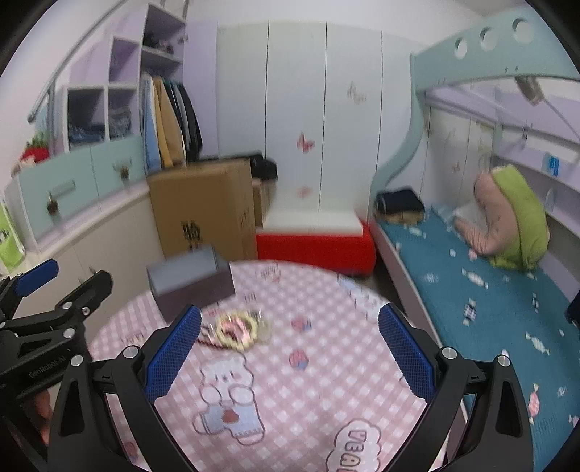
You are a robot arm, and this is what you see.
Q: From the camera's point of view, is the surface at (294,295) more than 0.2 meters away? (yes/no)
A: Yes
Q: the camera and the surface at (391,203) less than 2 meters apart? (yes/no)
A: Yes
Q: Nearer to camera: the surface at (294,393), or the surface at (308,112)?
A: Closer: the surface at (294,393)
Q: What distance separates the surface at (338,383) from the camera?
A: Depth: 0.24 meters.
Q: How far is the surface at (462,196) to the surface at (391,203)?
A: About 0.83 meters, straight-line.
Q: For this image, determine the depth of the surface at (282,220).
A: About 1.50 meters from the camera.
